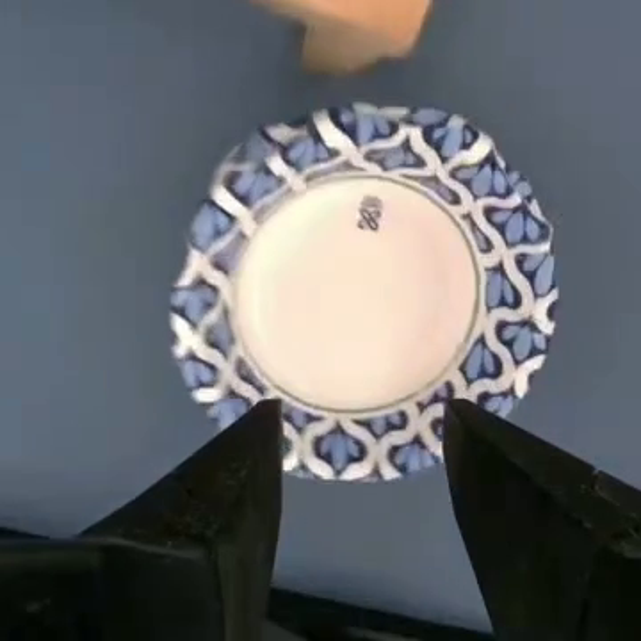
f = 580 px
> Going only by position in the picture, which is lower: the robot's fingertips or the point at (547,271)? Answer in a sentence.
The robot's fingertips are lower in the picture.
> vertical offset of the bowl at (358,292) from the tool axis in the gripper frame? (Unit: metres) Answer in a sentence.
Move 0.028m down.
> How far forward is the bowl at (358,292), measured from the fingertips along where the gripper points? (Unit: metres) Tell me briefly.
0.182m from the fingertips.
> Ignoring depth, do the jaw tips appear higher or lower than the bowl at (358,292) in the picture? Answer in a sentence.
The jaw tips are lower in the picture.
